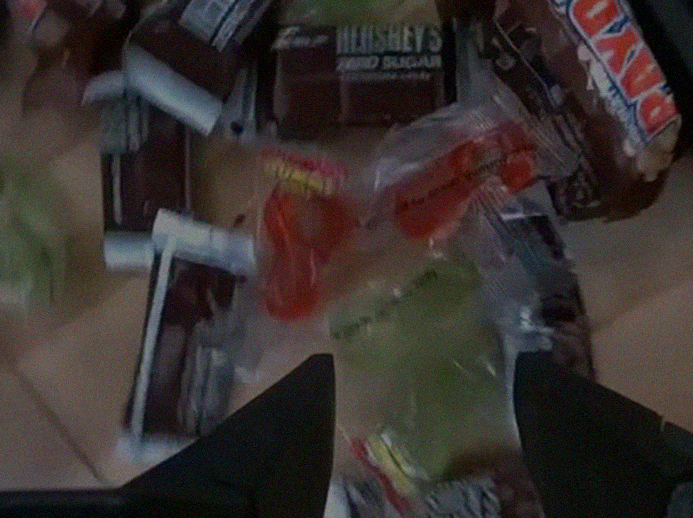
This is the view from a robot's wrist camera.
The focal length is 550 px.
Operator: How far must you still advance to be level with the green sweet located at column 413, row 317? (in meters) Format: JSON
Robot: {"value_m": 0.056}
